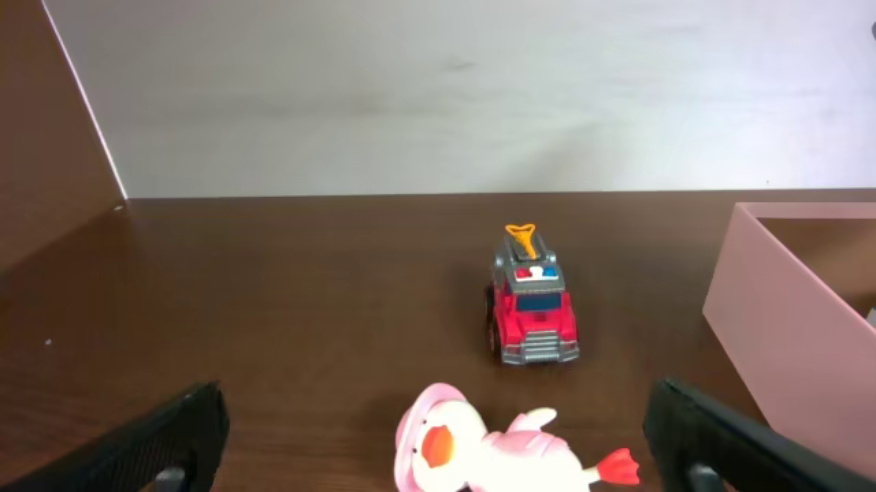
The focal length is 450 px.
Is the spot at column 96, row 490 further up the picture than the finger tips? No
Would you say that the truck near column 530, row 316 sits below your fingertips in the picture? No
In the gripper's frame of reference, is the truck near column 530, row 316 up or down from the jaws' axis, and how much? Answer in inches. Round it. 5 inches down
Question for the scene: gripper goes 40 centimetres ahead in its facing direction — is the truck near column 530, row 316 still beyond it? No
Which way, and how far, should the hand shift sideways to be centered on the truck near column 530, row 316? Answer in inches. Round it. 3 inches right
